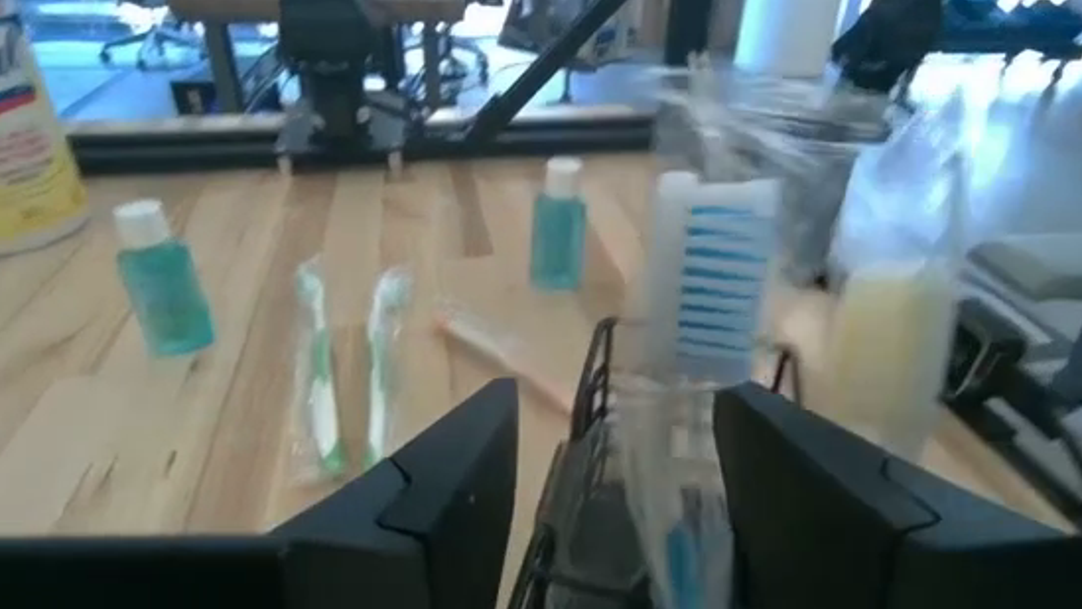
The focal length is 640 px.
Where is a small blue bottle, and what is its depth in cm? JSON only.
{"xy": [156, 265], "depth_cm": 35.4}
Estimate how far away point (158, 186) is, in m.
0.59
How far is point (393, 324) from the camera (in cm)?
41.0
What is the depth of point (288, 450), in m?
0.32
